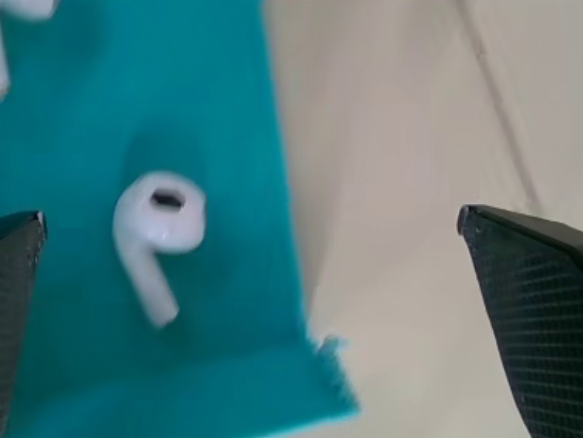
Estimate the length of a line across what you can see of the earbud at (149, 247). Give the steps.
Actual size ≈ 3.1 cm
Edge pixels: (135, 290), (176, 173)
Size in the image = √((176 - 135)² + (290 - 173)²) = 124 px
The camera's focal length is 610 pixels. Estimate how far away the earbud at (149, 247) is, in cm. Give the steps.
Depth = focal length × actual size / size in the image = 610 × 3.1 / 124 = 15.2 cm
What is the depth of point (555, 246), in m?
0.074
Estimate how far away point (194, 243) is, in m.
0.150
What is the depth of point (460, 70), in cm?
17.7
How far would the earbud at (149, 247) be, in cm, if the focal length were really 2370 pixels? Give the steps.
Depth = focal length × actual size / size in the image = 2370 × 3.1 / 124 = 59.2 cm
